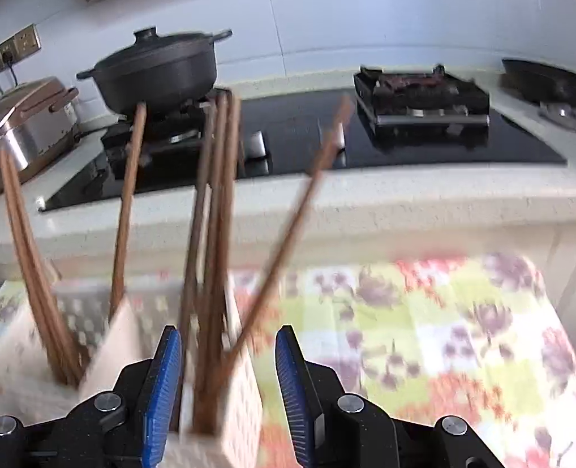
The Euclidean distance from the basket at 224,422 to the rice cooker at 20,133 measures 75 centimetres.
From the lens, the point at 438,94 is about 49 centimetres away.
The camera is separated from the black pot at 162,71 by 48 centimetres.
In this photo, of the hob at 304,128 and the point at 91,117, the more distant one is the point at 91,117.
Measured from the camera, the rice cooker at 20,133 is 57 centimetres away.
